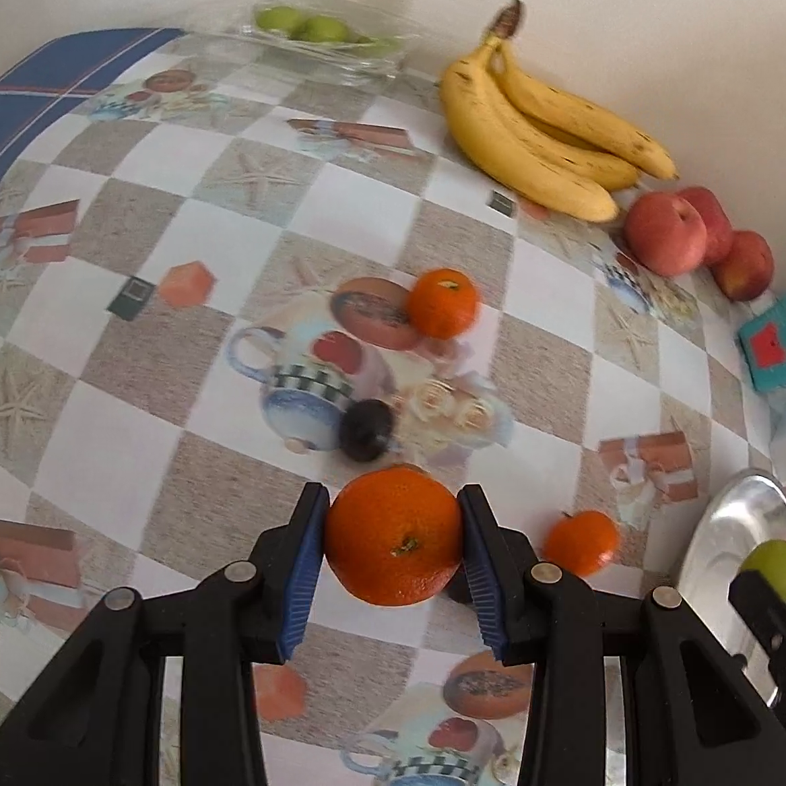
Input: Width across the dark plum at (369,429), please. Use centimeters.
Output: Roughly 2.2 cm.
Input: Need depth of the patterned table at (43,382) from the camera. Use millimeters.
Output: Roughly 156 mm.
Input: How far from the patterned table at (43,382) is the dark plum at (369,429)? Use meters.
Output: Roughly 0.168 m.
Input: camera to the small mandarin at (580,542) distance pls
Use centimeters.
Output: Roughly 16.3 cm.
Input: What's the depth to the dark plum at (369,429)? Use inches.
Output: Roughly 6.6 in.
